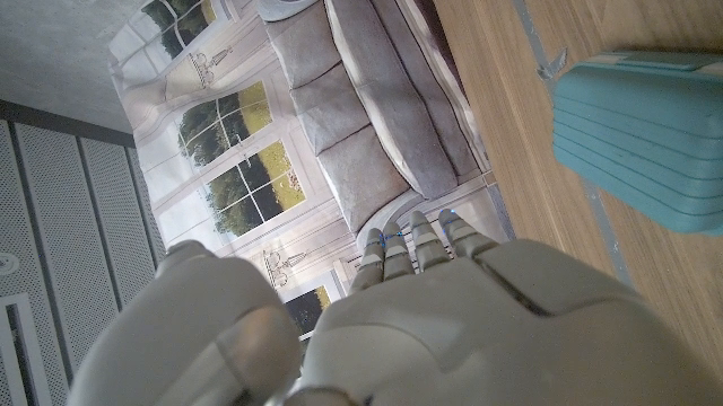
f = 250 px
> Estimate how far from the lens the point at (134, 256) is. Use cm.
The camera is 126.9cm from the point at (134, 256).
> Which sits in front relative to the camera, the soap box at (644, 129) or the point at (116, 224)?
That's the soap box at (644, 129).
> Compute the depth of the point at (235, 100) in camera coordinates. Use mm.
Its depth is about 671mm.
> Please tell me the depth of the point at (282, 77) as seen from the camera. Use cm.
Close to 67.4cm.
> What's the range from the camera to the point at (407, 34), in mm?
That's 597mm.
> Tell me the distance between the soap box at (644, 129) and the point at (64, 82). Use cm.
About 170.5cm.
